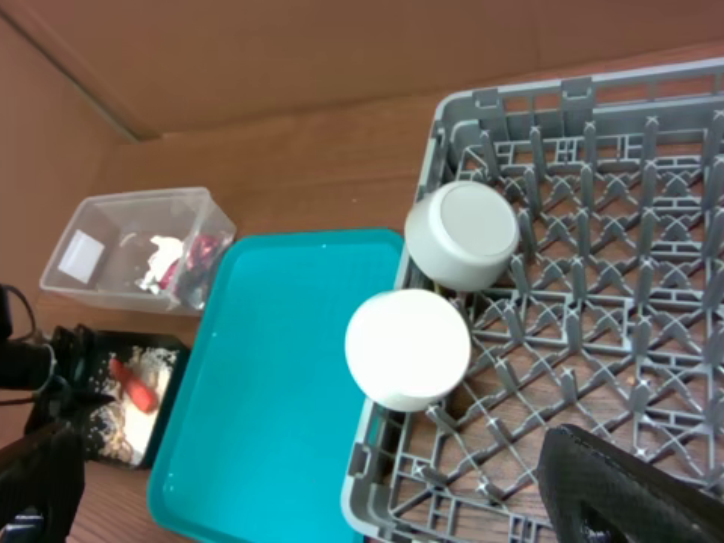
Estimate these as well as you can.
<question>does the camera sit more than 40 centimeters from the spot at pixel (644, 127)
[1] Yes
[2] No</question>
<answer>1</answer>
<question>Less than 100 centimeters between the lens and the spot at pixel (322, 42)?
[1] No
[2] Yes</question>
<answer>2</answer>
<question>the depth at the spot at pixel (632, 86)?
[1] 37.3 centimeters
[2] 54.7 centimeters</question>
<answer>2</answer>
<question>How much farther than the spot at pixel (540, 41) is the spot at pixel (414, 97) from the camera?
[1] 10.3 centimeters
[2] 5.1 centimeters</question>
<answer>1</answer>
